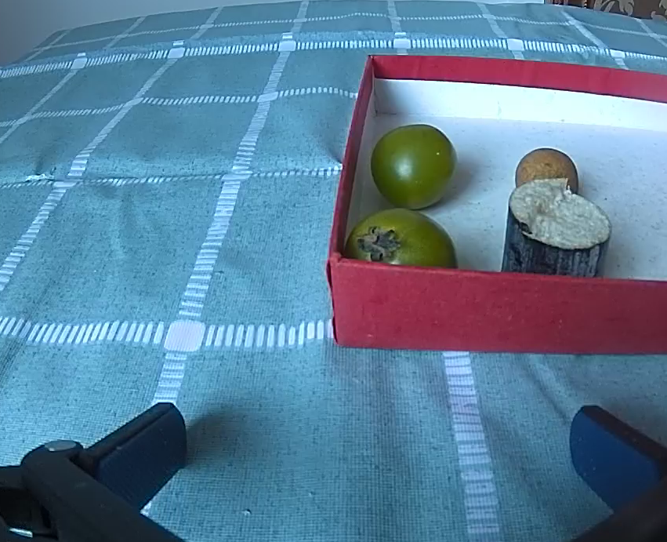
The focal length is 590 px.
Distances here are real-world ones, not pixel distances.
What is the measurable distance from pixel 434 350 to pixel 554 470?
5.3cm

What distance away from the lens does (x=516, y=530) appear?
0.13 meters

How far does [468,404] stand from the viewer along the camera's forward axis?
0.525 feet

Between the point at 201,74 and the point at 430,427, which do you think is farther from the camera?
the point at 201,74

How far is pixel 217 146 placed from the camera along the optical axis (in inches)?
11.60

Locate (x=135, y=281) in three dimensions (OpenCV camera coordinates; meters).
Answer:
(-0.074, 0.004, 0.210)

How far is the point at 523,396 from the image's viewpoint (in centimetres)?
16.1

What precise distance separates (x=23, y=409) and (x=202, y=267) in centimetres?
8.5

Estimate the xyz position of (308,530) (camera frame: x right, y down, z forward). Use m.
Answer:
(-0.007, 0.062, 0.131)

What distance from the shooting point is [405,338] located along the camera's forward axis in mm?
172

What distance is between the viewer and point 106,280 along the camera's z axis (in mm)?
213

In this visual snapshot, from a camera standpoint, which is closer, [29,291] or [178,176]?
[29,291]

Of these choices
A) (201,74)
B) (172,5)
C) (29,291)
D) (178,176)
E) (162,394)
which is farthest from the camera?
(172,5)

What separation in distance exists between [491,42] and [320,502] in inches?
15.50

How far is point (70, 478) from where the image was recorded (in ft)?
0.27

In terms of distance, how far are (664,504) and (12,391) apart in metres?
0.18

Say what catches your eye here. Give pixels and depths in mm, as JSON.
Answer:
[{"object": "checked bedspread", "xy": [81, 243], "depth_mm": 233}]

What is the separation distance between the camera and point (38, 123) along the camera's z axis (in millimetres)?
346
